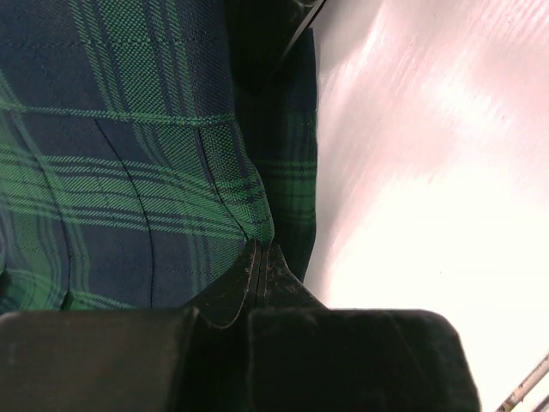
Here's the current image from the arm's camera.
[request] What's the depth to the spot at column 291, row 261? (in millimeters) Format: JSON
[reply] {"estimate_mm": 200}
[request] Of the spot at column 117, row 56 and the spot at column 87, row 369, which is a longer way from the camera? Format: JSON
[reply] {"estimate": "spot at column 117, row 56"}
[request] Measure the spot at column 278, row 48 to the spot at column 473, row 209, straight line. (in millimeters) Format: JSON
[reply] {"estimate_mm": 132}
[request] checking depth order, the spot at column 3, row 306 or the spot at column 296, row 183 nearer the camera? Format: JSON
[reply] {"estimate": "spot at column 296, row 183"}
